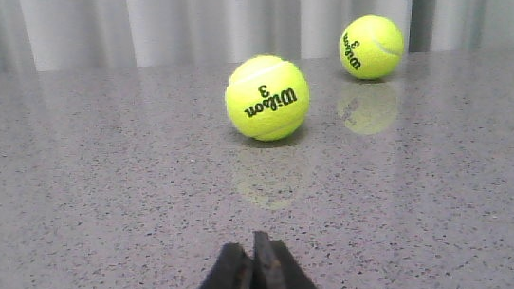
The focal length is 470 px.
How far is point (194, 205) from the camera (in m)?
0.289
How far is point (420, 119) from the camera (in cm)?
40.2
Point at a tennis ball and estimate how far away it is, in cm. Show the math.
Position in the image: (267, 88)
Edges: (254, 137), (280, 58)
Size in pixels = √((280 − 254)² + (137 − 58)²) = 83 px
Physical size ≈ 6.1 cm
Depth = focal length × physical size / size in pixels = 470 × 6.1 / 83 = 34.5 cm
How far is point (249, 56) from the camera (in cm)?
60.0
